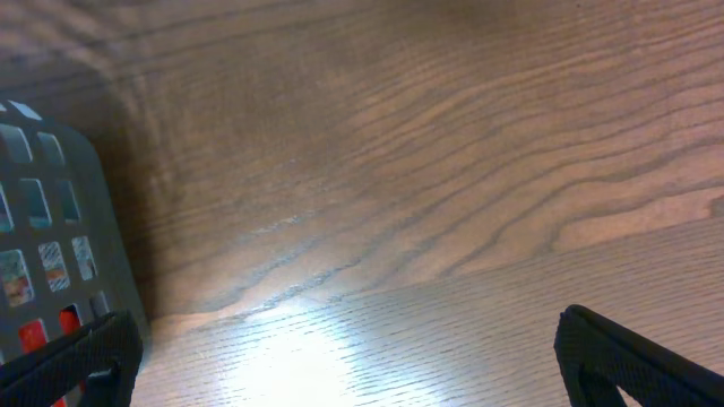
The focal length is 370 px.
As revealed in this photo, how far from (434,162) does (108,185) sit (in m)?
0.238

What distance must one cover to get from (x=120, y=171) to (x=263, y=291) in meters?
0.137

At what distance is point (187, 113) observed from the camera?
260 mm

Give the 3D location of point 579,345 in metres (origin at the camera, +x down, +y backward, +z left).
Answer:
(0.031, -0.079, -0.048)

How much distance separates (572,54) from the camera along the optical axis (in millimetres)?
238

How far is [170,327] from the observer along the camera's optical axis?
27.3cm

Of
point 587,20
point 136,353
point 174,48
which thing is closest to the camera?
point 136,353

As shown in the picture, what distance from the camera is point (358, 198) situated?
25.6 cm

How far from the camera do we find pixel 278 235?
0.262 meters

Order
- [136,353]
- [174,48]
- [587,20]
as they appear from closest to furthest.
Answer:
[136,353]
[587,20]
[174,48]

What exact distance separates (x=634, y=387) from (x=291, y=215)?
219 millimetres

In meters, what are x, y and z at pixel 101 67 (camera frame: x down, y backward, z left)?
(-0.097, -0.262, 0.186)

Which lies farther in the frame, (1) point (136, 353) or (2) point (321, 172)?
(2) point (321, 172)

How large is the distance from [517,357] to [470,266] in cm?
7.4

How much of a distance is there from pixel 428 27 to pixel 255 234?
185 millimetres

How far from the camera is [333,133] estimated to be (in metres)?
0.253

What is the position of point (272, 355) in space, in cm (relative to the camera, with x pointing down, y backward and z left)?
(11.3, -26.9, 6.4)

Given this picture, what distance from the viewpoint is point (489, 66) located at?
24.2 centimetres

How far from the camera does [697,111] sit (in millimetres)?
235

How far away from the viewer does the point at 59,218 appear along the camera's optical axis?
20.5 cm

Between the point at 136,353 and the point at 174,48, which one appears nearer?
the point at 136,353

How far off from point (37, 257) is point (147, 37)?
16.2cm
